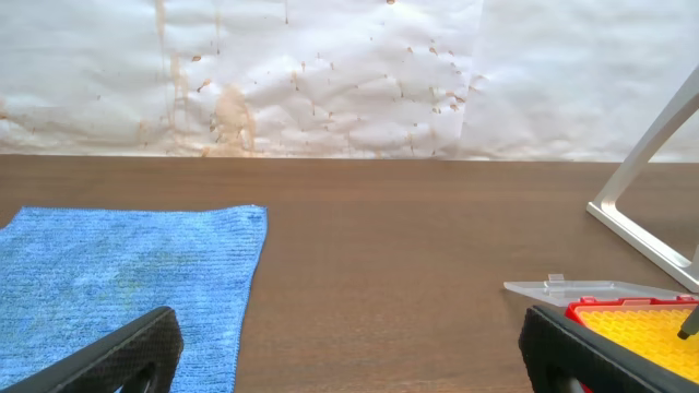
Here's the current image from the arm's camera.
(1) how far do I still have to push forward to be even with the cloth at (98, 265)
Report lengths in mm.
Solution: 192 mm in the pointing direction.
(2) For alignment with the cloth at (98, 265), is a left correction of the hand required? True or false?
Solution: True
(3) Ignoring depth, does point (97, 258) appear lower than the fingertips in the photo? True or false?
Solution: False.
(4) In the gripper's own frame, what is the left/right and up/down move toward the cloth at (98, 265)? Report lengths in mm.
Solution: Shift 252 mm left and 140 mm down.
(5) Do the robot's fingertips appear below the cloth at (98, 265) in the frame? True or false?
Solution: True.
